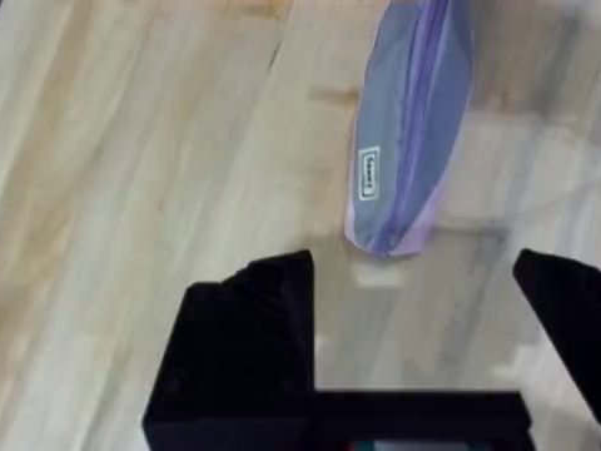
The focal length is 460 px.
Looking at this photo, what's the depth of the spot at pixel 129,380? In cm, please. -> About 43.0 centimeters
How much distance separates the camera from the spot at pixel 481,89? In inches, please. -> About 15.4 inches
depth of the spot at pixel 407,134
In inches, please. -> About 12.2 inches
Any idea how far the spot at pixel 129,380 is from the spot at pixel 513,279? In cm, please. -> About 35.5 centimeters
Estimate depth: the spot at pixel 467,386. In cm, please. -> About 37.1 centimeters
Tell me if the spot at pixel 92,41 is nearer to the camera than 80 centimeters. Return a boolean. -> True
